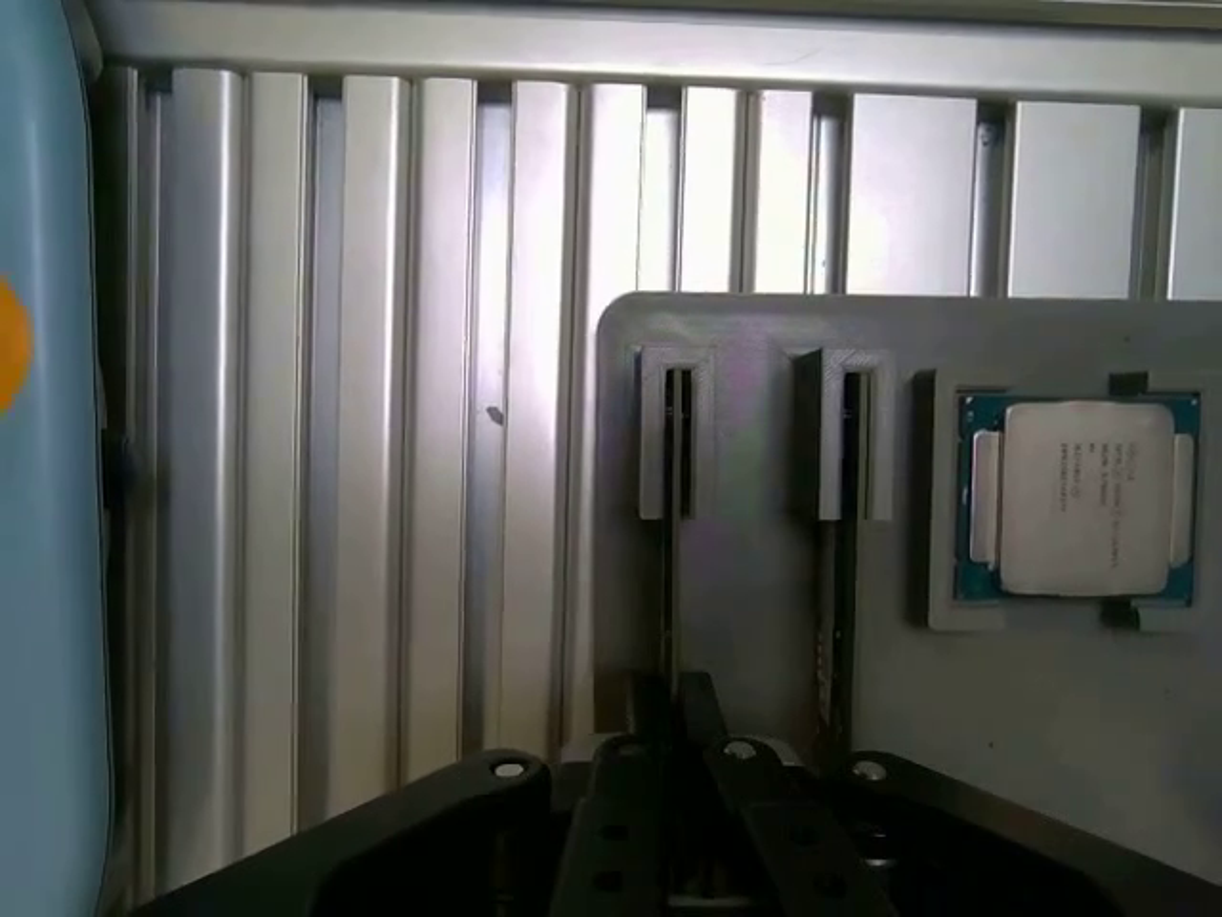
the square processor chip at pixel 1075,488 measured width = 2 in.
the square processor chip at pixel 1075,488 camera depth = 6 in.
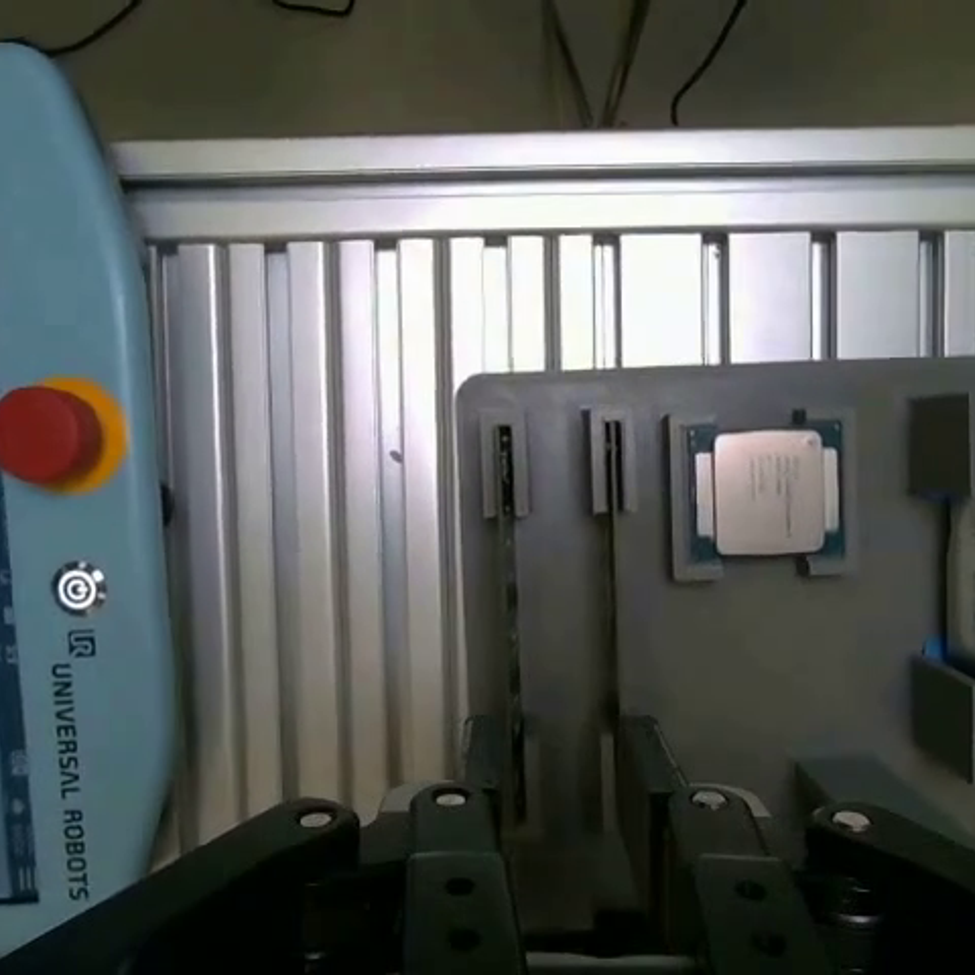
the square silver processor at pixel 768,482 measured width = 2 in.
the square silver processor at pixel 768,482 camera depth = 11 in.
